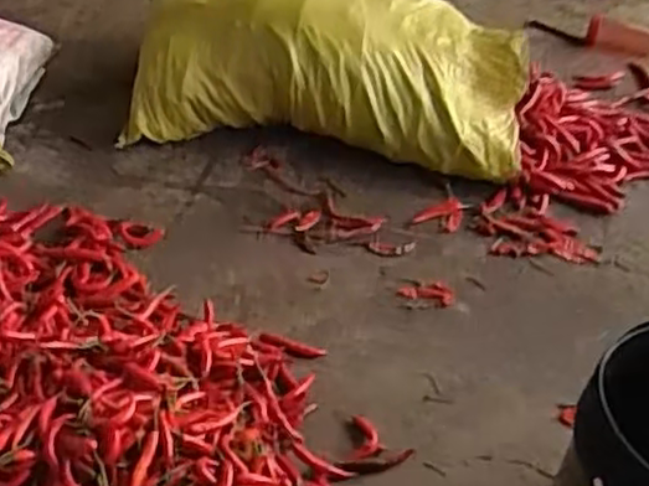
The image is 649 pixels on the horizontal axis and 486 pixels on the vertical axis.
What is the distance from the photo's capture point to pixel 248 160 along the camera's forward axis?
71.83 inches

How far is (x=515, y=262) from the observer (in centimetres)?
166.6

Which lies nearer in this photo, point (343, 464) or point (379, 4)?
point (343, 464)

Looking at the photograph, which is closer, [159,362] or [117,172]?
[159,362]

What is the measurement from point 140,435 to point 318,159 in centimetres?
86.8

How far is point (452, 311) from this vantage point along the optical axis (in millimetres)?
1545

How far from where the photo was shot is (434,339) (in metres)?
1.496

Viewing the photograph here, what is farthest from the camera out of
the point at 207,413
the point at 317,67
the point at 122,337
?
the point at 317,67

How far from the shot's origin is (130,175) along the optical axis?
1.747m

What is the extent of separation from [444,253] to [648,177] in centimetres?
54.5

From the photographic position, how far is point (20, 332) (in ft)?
4.328

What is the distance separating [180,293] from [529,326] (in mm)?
614

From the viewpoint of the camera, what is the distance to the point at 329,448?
1.304m

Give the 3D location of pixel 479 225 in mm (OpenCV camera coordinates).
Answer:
(299, -32, 1714)

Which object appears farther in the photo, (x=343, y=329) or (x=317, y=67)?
(x=317, y=67)

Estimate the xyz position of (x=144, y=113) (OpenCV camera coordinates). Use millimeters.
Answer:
(-379, -271, 1809)

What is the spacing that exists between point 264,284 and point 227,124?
17.24 inches

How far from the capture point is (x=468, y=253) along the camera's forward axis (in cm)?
167.6

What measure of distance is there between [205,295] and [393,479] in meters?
0.467

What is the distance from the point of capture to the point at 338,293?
156.2 centimetres

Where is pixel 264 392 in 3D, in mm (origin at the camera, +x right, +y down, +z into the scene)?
(-94, 234, 1329)

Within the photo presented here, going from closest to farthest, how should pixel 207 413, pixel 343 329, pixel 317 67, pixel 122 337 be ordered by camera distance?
pixel 207 413
pixel 122 337
pixel 343 329
pixel 317 67

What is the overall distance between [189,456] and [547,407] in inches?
23.51
